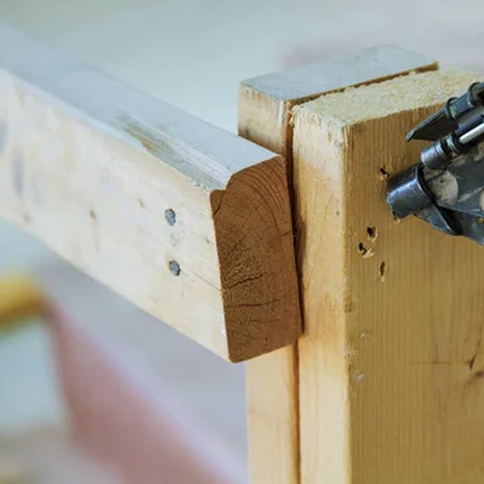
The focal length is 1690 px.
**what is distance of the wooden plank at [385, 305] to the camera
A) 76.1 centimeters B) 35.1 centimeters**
A

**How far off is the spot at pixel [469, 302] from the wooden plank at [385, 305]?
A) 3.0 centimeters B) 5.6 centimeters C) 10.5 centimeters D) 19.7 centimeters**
B

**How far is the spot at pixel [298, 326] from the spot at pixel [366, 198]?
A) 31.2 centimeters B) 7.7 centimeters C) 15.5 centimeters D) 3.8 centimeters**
B

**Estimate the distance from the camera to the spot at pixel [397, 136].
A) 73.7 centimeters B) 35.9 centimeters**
A

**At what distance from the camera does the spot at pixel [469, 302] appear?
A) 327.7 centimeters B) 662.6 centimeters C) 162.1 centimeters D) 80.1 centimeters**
D

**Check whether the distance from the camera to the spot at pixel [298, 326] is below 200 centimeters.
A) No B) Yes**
B

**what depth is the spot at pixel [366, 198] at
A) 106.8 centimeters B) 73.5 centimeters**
B

